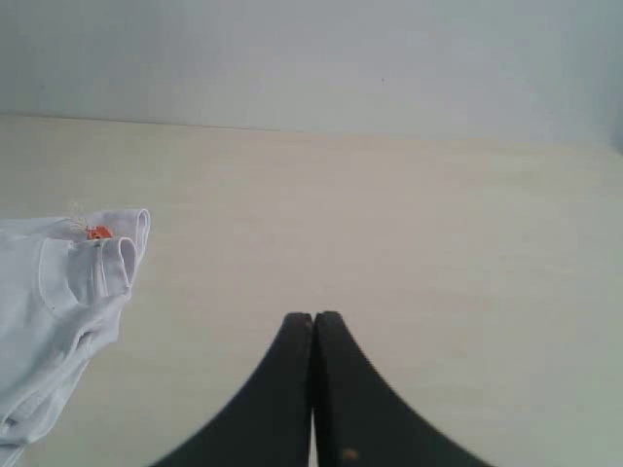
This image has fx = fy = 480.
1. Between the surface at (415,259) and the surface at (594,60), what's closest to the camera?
It's the surface at (415,259).
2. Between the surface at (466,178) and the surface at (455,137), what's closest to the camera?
It's the surface at (466,178).
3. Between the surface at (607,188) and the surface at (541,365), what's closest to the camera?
It's the surface at (541,365).
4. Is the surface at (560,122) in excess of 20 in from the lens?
Yes.
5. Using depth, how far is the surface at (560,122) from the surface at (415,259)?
Around 14.4 in.
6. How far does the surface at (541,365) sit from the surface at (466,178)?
Somewhere around 11.4 in.
